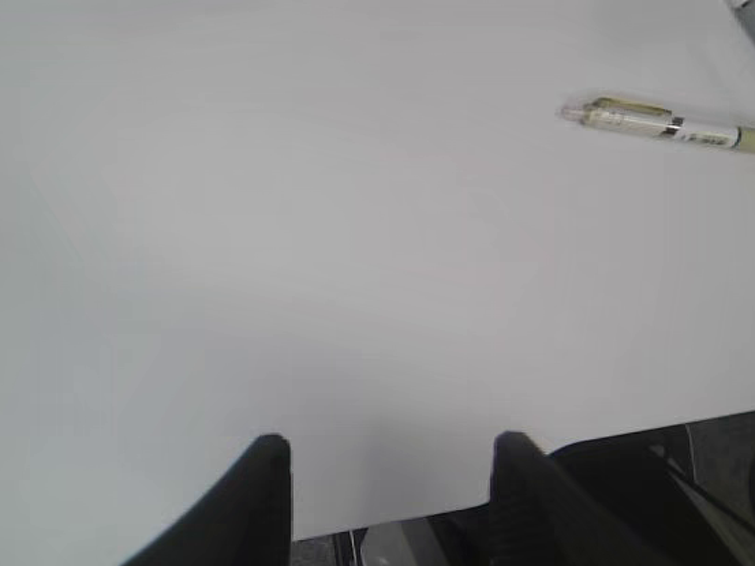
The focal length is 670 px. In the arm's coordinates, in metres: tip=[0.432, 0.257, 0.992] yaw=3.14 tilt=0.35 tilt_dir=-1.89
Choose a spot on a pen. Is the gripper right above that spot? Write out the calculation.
Pen: pixel (612, 115)
Going straight down, the gripper lands at: (335, 352)
Offset right in the image ≈ 0.142 m
Offset up in the image ≈ 0.123 m
Image right, in the arm's axes = (cos(yaw), sin(yaw)) = (cos(3.14), sin(3.14)) = (-1.000, 0.002)
Image up, in the arm's axes = (-sin(yaw), cos(yaw)) = (-0.002, -1.000)
Move = offset right × image right + offset up × image up = 0.142 × (-1.000, 0.002) + 0.123 × (-0.002, -1.000) = (-0.142, -0.123) m
Goal = tip + move = (0.432, 0.257) + (-0.142, -0.123) = (0.290, 0.134) m
Length of the move = √((-0.142)² + (-0.123)²) = 0.188 m
Lined up (within 0.02 m)? 0.188 ≥ 0.02, so no
